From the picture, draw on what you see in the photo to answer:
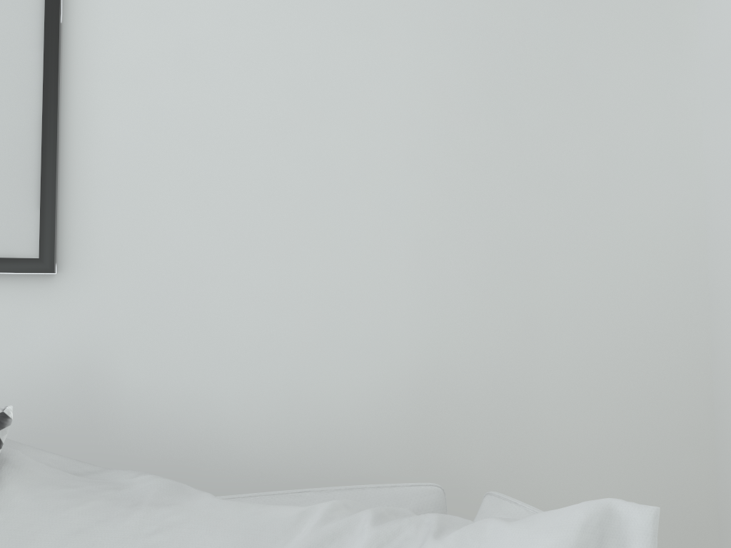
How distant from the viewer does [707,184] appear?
1.23 metres

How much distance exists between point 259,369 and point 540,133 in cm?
64

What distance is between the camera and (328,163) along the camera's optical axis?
1.00m

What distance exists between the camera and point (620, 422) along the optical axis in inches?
45.1

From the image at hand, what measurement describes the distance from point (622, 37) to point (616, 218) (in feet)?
1.14

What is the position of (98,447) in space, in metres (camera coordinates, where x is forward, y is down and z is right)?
(0.88, 0.24, -0.37)

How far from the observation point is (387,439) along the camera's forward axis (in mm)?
1007

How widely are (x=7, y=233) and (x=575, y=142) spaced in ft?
3.06

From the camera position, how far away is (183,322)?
36.3 inches

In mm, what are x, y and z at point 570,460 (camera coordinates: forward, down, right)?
(1107, 327, 359)

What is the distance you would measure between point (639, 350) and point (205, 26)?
3.05ft

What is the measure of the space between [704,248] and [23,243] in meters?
1.18

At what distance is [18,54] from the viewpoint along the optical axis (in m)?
0.87

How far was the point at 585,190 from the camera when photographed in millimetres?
1152

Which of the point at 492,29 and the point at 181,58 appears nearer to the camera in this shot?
the point at 181,58

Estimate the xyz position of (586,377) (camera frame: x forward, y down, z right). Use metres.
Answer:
(1.13, 0.19, 0.39)

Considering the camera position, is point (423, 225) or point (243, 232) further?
point (423, 225)

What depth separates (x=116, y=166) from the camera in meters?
0.91

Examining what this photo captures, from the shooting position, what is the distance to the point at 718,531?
1.20 metres

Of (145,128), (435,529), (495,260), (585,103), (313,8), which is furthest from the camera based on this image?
(585,103)

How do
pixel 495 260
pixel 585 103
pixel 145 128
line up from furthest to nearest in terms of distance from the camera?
1. pixel 585 103
2. pixel 495 260
3. pixel 145 128

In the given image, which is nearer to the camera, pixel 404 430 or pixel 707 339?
pixel 404 430

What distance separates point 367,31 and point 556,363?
0.65 metres
